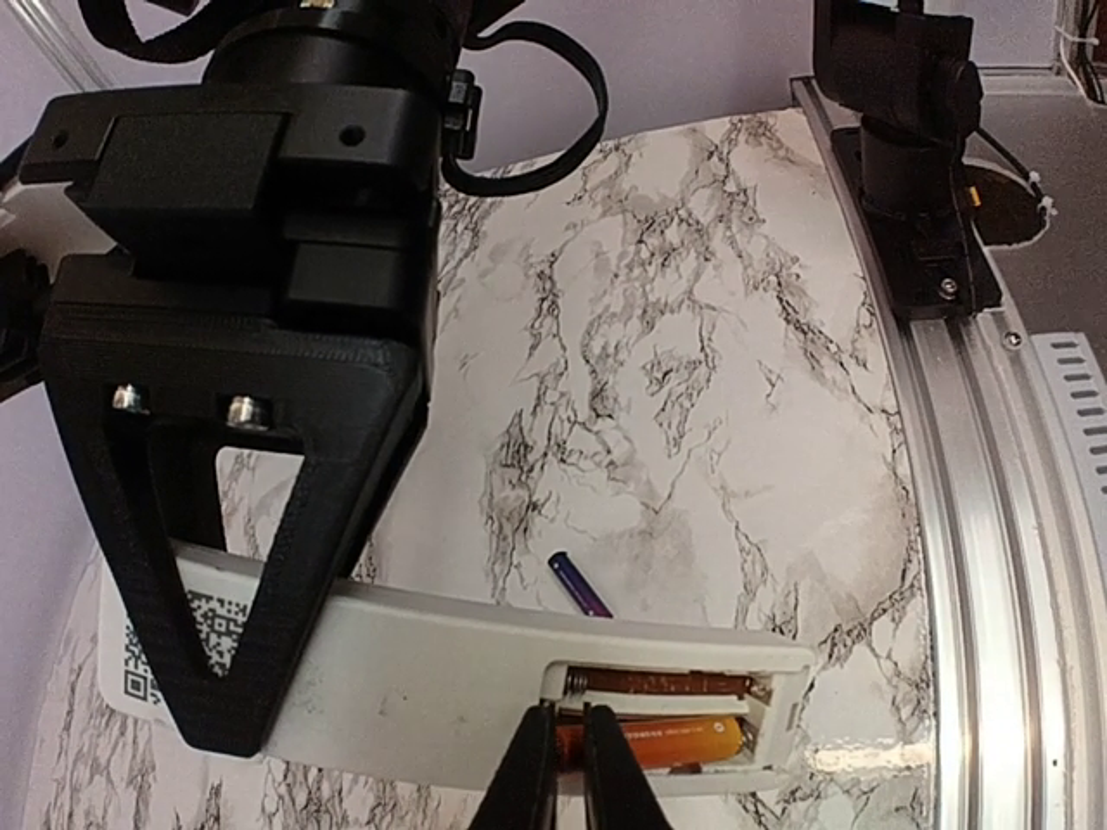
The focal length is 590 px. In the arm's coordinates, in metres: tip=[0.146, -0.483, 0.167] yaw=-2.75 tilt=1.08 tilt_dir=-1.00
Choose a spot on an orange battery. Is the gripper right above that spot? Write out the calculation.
Orange battery: at (663, 744)
Spot straight below the gripper: (696, 764)
Offset right in the image ≈ 0.012 m (measured parallel to the ground, though from here the point appears left of the landing spot)
Offset up in the image ≈ -0.002 m
Image right, in the arm's axes = (cos(yaw), sin(yaw)) = (cos(-2.75), sin(-2.75)) = (-0.924, -0.382)
Image up, in the arm's axes = (-sin(yaw), cos(yaw)) = (0.382, -0.924)
Move = offset right * image right + offset up * image up = 0.012 * (-0.924, -0.382) + (-0.002) * (0.382, -0.924) = (-0.012, -0.003) m
New position = tip + move = (0.146, -0.483) + (-0.012, -0.003) = (0.134, -0.486) m
Length of the move = sqrt((-0.012)^2 + (-0.003)^2) = 0.012 m
Lined up (within 0.02 m)? 0.012 < 0.02, so yes
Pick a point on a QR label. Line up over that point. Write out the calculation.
QR label: at (220, 618)
Spot straight below the gripper: (696, 764)
Offset right in the image ≈ -0.054 m
Offset up in the image ≈ 0.014 m
Image right, in the arm's axes = (cos(yaw), sin(yaw)) = (cos(-2.75), sin(-2.75)) = (-0.924, -0.382)
Image up, in the arm's axes = (-sin(yaw), cos(yaw)) = (0.382, -0.924)
Move = offset right * image right + offset up * image up = -0.054 * (-0.924, -0.382) + 0.014 * (0.382, -0.924) = (0.055, 0.008) m
New position = tip + move = (0.146, -0.483) + (0.055, 0.008) = (0.201, -0.475) m
Length of the move = sqrt(0.055^2 + 0.008^2) = 0.056 m
Lined up already (within 0.02 m)? 0.056 >= 0.02, so no
